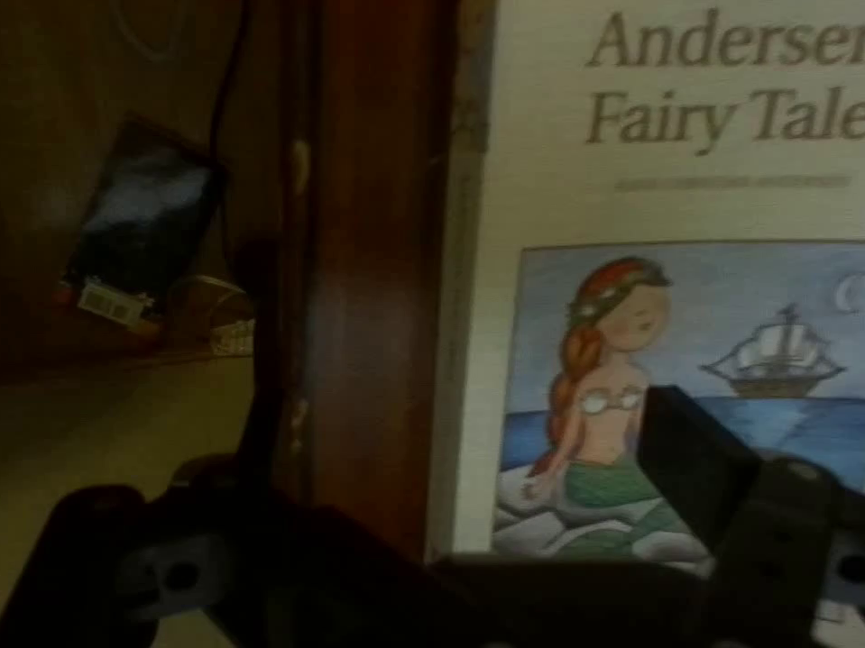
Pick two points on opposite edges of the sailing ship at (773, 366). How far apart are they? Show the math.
Actual size ≈ 2.6 cm
Endpoints: (736, 393), (818, 336)
Size in the image = sqrt((818 - 736)^2 + (393 - 336)^2) = 100 px
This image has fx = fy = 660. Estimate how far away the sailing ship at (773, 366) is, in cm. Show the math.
Distance from the camera = focal length * actual size / size in the image = 660 * 2.6 / 100 = 17.2 cm
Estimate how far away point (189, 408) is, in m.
0.602
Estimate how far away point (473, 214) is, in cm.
16.5
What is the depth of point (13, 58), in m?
0.599
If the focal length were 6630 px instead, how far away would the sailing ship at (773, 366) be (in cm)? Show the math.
Distance from the camera = focal length * actual size / size in the image = 6630 * 2.6 / 100 = 172.4 cm
